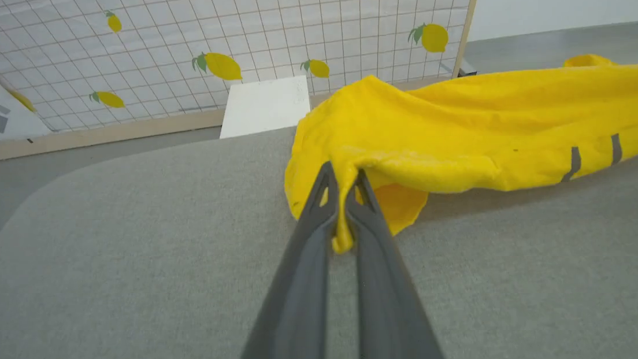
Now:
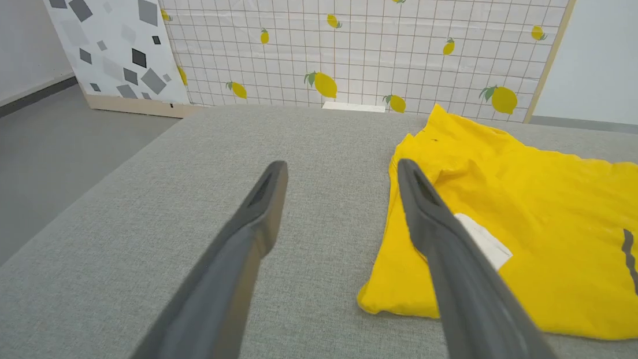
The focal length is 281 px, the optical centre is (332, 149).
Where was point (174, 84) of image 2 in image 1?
[18, 115]
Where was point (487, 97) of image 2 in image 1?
[416, 39]
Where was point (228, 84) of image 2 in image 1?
[92, 95]
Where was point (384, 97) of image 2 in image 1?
[302, 65]
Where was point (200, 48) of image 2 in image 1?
[29, 60]
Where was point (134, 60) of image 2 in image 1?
out of view
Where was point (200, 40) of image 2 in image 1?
[23, 49]
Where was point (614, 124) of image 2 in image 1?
[537, 34]
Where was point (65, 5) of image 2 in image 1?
out of view
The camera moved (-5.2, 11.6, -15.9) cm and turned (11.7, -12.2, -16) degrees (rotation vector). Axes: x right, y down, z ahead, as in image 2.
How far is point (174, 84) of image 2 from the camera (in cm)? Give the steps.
In image 1: (18, 115)
Lens distortion: too large to triangulate
Estimated depth ≈ 112.1 cm
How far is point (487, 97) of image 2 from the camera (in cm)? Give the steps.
In image 1: (416, 39)
Lens distortion: small
With the camera's turn undone = (416, 39) rotated by (-11.7, 12.2, 16) degrees = (501, 130)
Disparity in y = 130 - 97 = 33 px
Pixels from centre = 130 - 149 = -19 px
Depth = (focal length * move down - pixels from centre * move ahead) / disparity = (281 * 11.6 - (-19) * (-15.9)) / 33 = (3259.6 - 302.1) / 33 = 2957.5 / 33 = 89.6 cm
